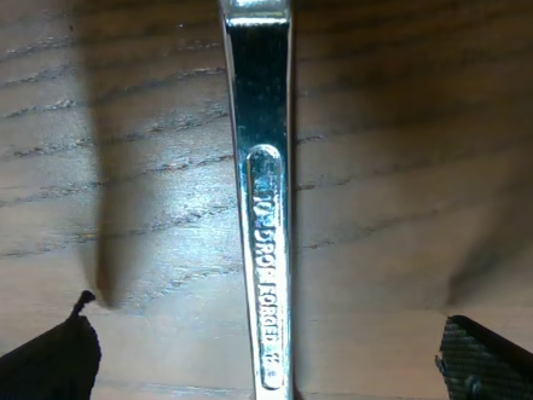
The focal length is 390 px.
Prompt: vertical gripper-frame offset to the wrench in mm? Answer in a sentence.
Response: It's 74mm up.

